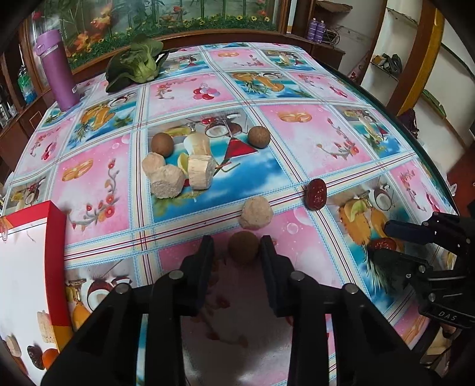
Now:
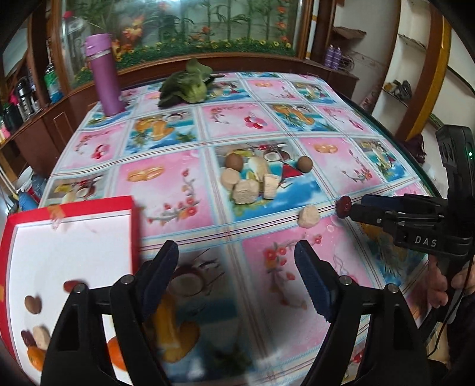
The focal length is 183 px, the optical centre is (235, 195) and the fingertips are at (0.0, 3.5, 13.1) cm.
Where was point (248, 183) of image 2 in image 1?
[163, 171]
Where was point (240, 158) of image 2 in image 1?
[170, 137]
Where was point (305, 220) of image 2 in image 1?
[247, 219]
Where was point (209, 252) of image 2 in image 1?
[121, 265]
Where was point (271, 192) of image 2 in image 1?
[200, 180]
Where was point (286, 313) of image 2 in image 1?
[216, 350]
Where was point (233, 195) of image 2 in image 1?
[152, 188]
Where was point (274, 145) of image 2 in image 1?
[223, 116]
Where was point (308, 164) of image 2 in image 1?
[263, 137]
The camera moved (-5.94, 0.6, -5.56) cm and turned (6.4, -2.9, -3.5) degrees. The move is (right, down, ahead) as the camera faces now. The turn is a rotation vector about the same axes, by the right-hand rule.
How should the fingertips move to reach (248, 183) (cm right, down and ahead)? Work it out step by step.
Match in image 1: (163, 171)
Lens distortion: small
With the camera's turn undone = (163, 171) rotated by (-6.4, 2.9, 3.5) degrees = (175, 188)
Parallax in x = 175 - 248 = -73 px
Pixels from centre = 175 - 235 = -60 px
Depth = (focal length × move right - pixels from centre × move ahead) / parallax = (183 × (-5.94) - (-60) × (-5.56)) / (-73) = (-1087.02 - 333.6) / (-73) = -1420.62 / (-73) = 19.5 cm
Right of the camera = (x - centre x) × depth / focal length = (248 - 235) × 19.5 / 183 = 1.4 cm
Down from the camera = (y - centre y) × depth / focal length = (183 - 195) × 19.5 / 183 = -1.3 cm
From the fingertips = (right, down, depth) - fingertips = (1.4, -1.3, 19.5) - (0.0, 3.5, 13.1) = (1.4, -4.8, 6.4) cm
Between the fingers? no
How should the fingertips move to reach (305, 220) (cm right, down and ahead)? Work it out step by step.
Match in image 1: (247, 219)
Lens distortion: too large to triangulate
Depth by eye ≈ 18.0 cm
Right of the camera ≈ 7.3 cm
Down from the camera ≈ 2.5 cm
From the fingertips = (right, down, depth) - fingertips = (7.3, 2.5, 18.0) - (0.0, 3.5, 13.1) = (7.3, -1.0, 4.9) cm
Between the fingers? no
